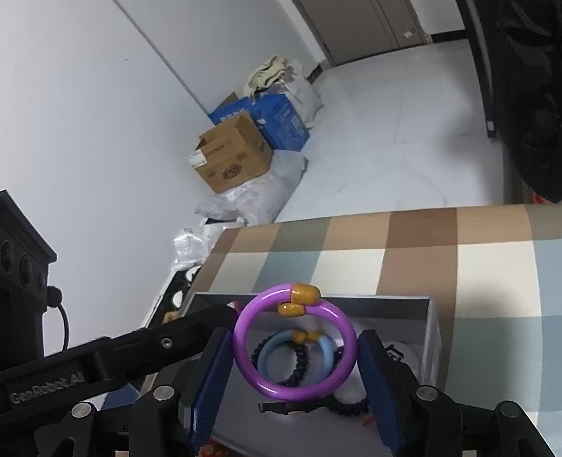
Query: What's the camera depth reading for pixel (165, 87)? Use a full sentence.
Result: Measured from the camera, pixel (165, 87) is 108.7 cm away.
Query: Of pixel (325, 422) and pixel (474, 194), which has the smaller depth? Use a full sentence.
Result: From the camera's viewpoint, the closer of pixel (325, 422) and pixel (474, 194) is pixel (325, 422).
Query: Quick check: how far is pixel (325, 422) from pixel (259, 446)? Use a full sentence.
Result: The straight-line distance between pixel (325, 422) and pixel (259, 446) is 5.4 cm.
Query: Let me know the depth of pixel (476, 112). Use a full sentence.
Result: The camera sees pixel (476, 112) at a depth of 92.1 cm.
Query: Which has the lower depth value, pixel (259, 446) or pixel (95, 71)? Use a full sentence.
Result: Of the two, pixel (259, 446) and pixel (95, 71), the one nearest the camera is pixel (259, 446).
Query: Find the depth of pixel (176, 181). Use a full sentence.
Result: From where the picture was taken, pixel (176, 181) is about 113.4 cm away.
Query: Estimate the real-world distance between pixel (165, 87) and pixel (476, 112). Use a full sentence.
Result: Measured point to point, pixel (165, 87) and pixel (476, 112) are 127.4 cm apart.
